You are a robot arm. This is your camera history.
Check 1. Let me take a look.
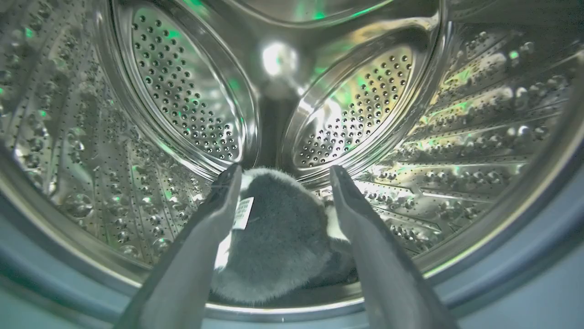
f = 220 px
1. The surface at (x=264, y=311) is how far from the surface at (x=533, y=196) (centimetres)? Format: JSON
{"estimate_cm": 21}
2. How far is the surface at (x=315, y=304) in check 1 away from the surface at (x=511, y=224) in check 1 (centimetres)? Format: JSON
{"estimate_cm": 15}
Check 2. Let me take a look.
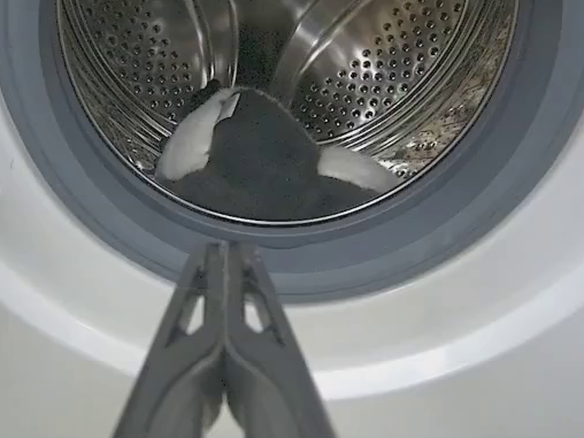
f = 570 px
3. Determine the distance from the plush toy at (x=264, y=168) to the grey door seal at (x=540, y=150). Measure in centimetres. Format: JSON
{"estimate_cm": 22}
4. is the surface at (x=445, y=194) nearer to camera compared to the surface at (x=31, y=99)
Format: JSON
{"estimate": false}
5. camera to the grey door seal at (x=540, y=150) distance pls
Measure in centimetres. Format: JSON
{"estimate_cm": 36}
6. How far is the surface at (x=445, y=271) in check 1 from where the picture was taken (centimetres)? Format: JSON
{"estimate_cm": 16}
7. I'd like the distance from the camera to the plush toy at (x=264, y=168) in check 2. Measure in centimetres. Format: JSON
{"estimate_cm": 48}
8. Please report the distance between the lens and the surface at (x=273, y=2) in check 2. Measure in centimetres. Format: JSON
{"estimate_cm": 65}
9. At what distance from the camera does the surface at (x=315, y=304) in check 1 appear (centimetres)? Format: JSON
{"estimate_cm": 18}
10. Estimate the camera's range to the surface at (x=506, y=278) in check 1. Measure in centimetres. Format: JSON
{"estimate_cm": 13}
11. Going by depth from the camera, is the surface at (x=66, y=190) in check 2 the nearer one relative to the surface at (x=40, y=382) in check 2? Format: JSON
{"estimate": true}
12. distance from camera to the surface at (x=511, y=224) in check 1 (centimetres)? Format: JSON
{"estimate_cm": 14}
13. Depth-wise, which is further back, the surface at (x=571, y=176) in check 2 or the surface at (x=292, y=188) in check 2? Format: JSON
{"estimate": "surface at (x=292, y=188) in check 2"}
